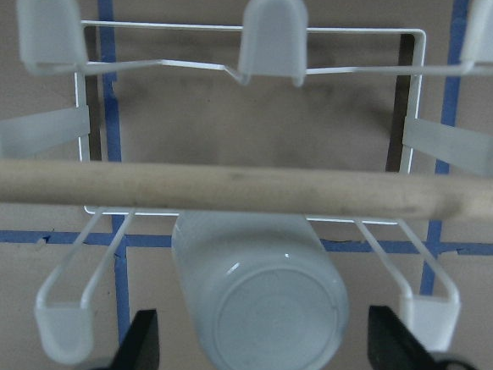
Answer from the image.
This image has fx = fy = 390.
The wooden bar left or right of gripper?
left
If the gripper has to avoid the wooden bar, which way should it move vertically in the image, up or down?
down
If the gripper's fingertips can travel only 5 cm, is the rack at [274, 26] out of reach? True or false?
true
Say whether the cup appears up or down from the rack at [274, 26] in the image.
down
